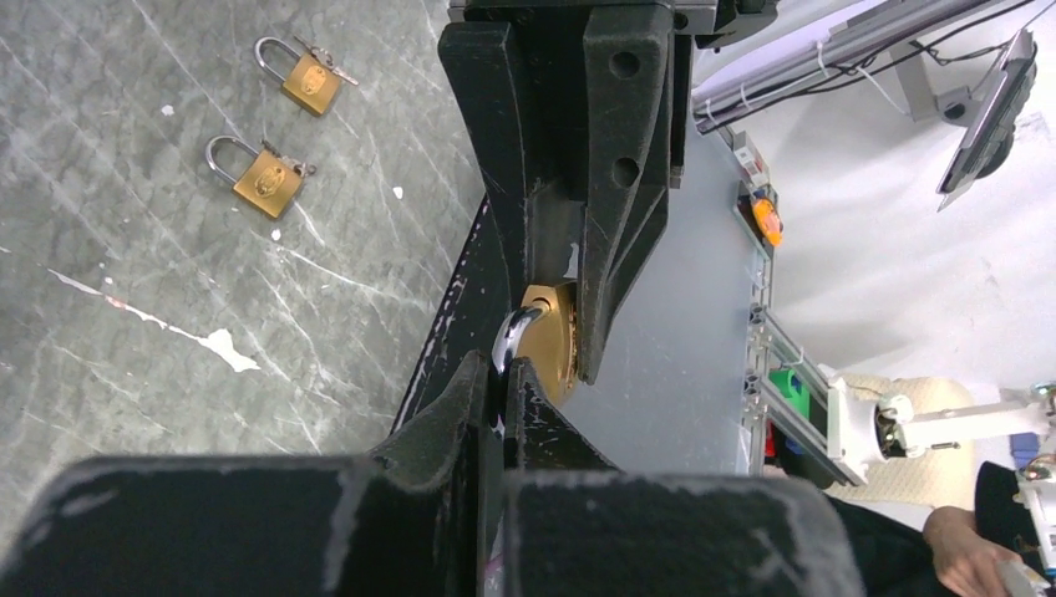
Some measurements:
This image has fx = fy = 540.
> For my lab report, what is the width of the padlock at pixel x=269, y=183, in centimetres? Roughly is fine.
Approximately 4 cm
